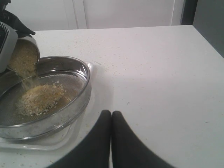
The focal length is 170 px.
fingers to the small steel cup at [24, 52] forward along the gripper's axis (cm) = 22.3
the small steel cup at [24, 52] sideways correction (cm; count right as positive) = -16.1
